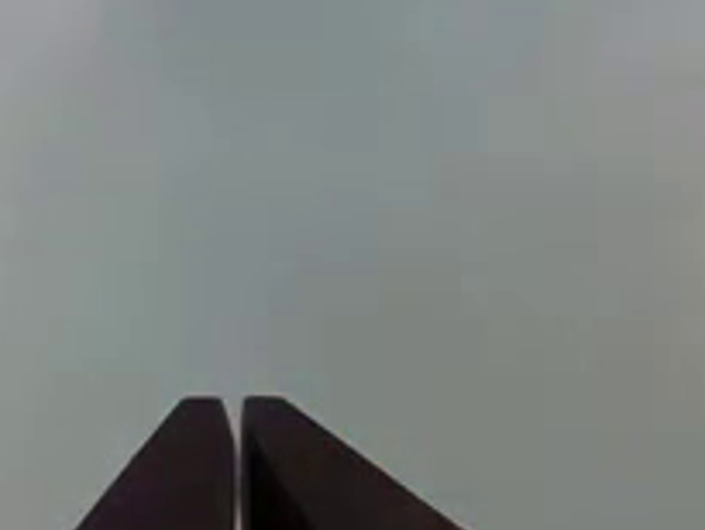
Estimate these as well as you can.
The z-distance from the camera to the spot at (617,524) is 26 centimeters.
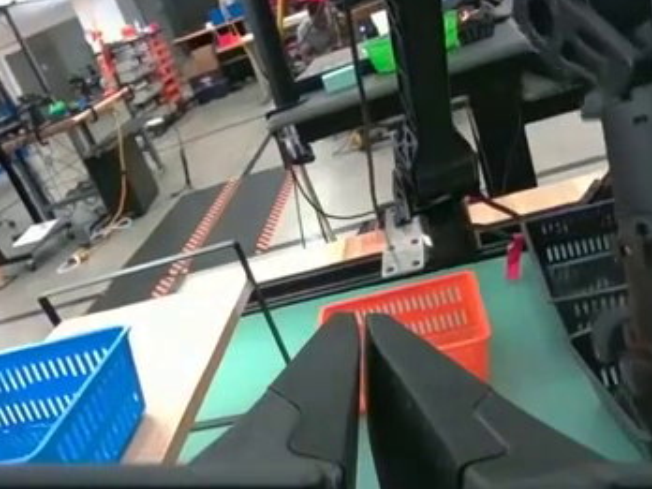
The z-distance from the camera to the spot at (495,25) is 106 centimeters.
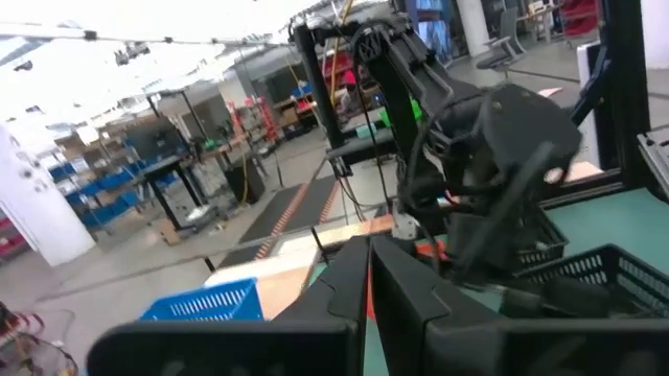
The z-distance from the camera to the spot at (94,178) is 444 centimeters.
